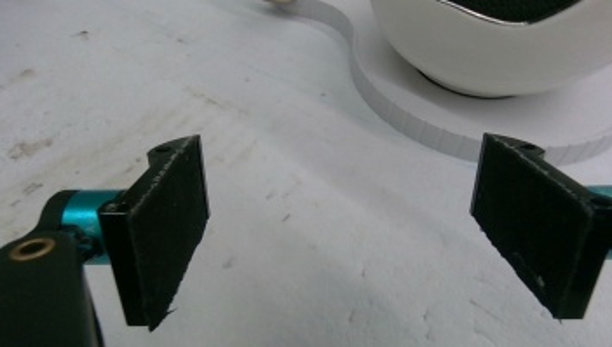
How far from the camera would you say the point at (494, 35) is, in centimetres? Estimated at 15 cm.
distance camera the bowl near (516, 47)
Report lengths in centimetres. About 15 cm from the camera.
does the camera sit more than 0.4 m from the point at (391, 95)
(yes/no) No
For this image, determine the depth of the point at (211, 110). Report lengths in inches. Close to 9 in.
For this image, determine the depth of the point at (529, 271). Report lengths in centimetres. 9 cm or so.
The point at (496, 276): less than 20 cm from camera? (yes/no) Yes
